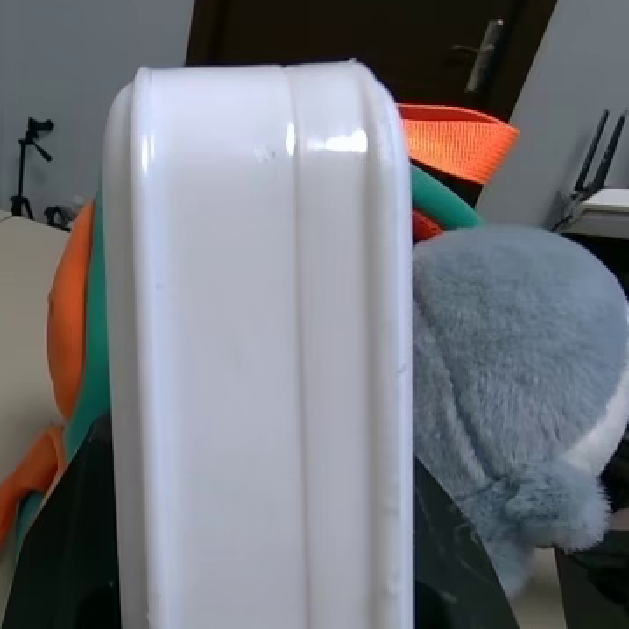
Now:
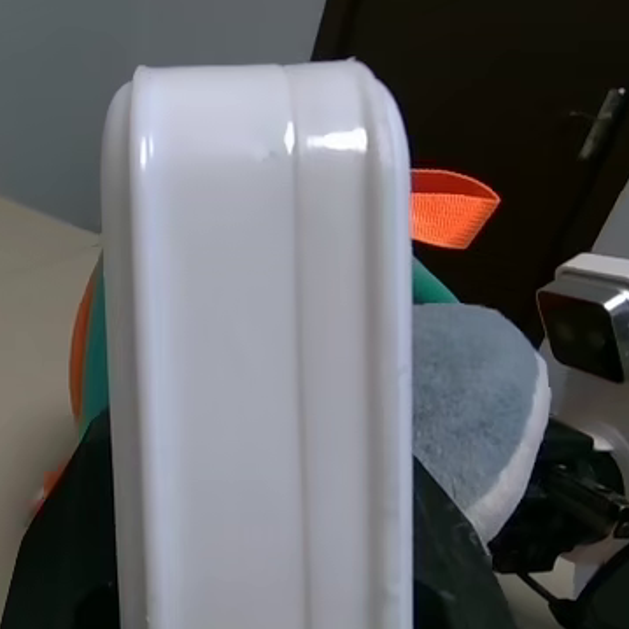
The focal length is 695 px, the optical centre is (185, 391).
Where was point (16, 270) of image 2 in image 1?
out of view
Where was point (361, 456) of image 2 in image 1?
moved
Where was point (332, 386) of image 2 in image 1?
moved
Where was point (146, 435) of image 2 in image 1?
moved
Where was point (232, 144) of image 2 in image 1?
moved
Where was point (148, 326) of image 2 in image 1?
moved
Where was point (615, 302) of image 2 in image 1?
out of view
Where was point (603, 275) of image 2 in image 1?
out of view
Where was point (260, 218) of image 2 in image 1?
moved
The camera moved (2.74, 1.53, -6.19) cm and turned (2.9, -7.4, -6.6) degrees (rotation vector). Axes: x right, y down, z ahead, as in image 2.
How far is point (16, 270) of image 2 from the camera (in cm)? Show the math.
In image 1: out of view, so can't triangulate
Depth by eye ~ 77.6 cm
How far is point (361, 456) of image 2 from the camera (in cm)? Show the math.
In image 1: it moved, so can't triangulate
Depth by eye ~ 7.0 cm
